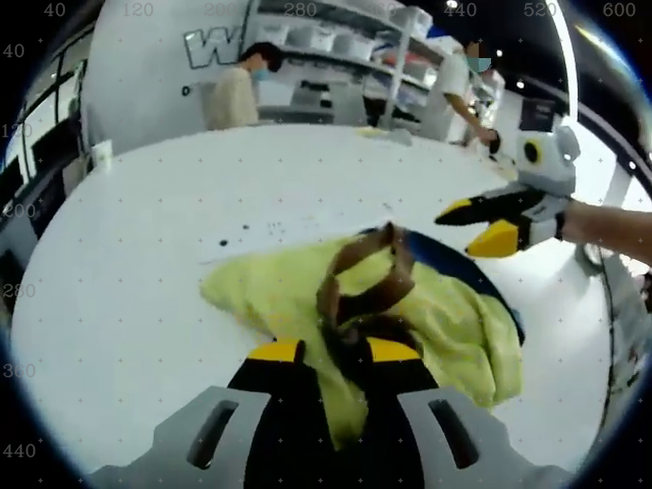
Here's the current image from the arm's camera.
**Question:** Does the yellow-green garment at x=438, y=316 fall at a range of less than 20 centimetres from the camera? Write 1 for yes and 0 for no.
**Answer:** 1

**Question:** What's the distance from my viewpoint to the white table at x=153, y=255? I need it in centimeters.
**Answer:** About 18.2 centimetres.

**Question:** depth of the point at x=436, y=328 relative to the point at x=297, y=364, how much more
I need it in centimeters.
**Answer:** Around 4.4 centimetres, I think.

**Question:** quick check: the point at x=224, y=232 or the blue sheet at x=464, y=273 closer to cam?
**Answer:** Closer: the blue sheet at x=464, y=273

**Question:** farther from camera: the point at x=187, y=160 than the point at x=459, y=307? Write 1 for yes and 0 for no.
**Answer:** 1

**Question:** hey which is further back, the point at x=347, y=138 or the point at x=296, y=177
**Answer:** The point at x=347, y=138 is the farther one.

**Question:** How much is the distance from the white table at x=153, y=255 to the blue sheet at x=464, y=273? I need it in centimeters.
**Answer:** Roughly 33.1 centimetres in a straight line.

